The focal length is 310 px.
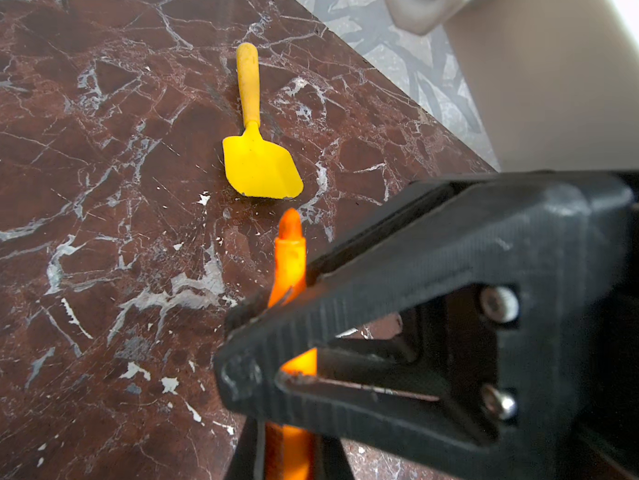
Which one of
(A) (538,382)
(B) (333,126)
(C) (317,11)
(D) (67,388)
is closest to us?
(A) (538,382)

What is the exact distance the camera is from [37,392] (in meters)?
0.157

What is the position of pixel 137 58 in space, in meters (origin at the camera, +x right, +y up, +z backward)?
(-0.194, 0.181, -0.319)

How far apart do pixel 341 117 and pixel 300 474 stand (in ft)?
1.332

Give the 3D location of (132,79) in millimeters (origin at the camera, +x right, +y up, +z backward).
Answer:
(-189, 151, -301)

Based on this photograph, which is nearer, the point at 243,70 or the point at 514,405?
the point at 514,405

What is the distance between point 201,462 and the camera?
174 millimetres

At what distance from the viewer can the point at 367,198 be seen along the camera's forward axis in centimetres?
35.6

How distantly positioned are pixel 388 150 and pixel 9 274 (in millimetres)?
397

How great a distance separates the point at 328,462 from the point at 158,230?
8.48 inches

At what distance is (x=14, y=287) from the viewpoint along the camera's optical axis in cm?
17.6

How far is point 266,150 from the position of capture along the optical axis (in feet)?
1.043

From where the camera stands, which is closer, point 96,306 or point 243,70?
point 96,306

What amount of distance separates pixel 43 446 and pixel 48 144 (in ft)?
0.667

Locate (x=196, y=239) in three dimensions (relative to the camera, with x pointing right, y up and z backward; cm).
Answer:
(-10.0, 0.0, -24.3)

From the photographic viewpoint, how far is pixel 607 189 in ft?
0.221

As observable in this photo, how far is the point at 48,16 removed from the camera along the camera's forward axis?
11.70 inches

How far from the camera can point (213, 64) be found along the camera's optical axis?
0.366 m

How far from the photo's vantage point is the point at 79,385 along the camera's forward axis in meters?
0.166

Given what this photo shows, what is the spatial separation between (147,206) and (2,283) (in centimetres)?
10.0

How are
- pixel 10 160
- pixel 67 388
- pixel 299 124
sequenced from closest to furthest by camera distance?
pixel 67 388 < pixel 10 160 < pixel 299 124

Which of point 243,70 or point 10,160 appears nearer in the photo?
point 10,160

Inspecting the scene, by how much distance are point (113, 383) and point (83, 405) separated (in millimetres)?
17
